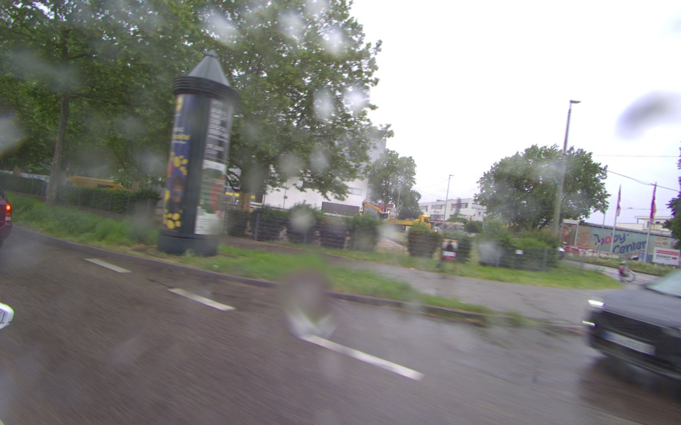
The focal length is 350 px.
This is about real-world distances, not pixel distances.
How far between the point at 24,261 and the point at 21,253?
0.69m

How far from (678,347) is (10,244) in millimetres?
10470

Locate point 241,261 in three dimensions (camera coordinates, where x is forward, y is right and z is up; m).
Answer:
(8.37, -2.41, -0.91)

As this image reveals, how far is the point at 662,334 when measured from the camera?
4.27 metres

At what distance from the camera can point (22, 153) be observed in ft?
108

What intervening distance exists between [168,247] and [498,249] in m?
15.8

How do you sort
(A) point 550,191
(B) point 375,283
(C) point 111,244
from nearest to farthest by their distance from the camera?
(B) point 375,283, (C) point 111,244, (A) point 550,191

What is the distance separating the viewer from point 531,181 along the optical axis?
69.8m

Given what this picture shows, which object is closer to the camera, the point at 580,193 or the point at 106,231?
the point at 106,231

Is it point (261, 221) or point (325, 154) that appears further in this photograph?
point (325, 154)

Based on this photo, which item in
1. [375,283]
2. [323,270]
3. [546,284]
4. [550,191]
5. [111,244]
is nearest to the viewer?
[375,283]

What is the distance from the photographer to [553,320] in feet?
26.3

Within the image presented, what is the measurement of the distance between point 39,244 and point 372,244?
515 inches

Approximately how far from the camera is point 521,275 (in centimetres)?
1535

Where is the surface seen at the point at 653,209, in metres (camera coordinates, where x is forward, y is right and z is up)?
(51.93, 46.25, 1.85)

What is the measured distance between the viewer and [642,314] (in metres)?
4.54

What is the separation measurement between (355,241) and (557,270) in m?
11.8

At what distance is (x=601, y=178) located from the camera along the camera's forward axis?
2711 inches

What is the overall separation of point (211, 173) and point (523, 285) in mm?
10912

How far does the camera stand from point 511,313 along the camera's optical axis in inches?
290

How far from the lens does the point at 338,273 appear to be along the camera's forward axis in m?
8.91

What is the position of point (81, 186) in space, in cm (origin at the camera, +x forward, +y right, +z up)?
(2928, -2178, 285)

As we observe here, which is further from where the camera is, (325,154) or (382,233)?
(325,154)
